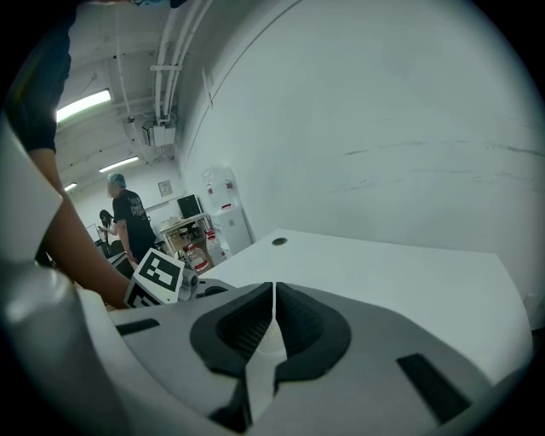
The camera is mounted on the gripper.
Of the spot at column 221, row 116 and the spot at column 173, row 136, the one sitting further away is the spot at column 173, row 136.
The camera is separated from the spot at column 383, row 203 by 0.458 metres.
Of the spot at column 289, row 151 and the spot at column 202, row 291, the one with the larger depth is the spot at column 289, row 151.
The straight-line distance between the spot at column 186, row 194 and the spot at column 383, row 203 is 5.142 metres.
